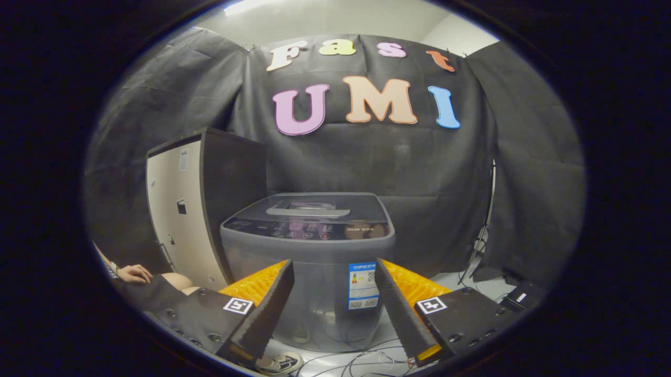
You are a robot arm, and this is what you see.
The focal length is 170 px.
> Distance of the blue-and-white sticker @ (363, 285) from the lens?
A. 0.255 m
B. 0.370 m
A.
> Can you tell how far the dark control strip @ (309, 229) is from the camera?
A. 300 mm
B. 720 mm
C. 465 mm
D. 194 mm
A.
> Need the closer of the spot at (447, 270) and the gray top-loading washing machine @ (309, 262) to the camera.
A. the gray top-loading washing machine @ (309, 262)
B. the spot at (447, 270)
A.
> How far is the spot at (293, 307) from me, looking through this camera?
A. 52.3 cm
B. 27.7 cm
B.
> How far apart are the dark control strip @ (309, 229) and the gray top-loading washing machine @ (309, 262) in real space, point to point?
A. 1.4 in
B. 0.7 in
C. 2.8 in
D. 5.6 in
C.
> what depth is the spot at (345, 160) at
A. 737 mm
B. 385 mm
A.
